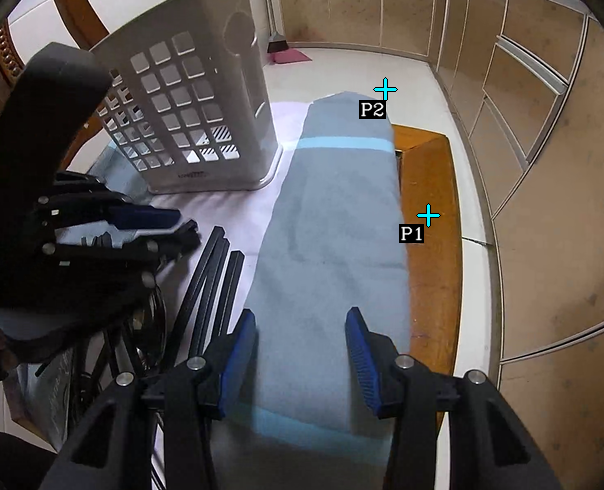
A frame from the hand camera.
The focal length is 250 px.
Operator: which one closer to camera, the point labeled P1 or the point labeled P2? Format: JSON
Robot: {"estimate": "point labeled P1"}
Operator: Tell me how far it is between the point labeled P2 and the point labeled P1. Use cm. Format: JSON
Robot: {"estimate_cm": 130.7}
